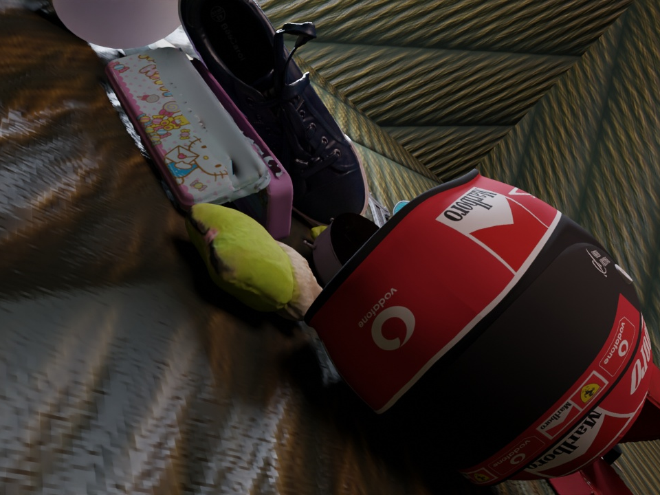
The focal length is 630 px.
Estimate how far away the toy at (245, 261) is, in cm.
44.5
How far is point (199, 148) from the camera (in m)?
0.506
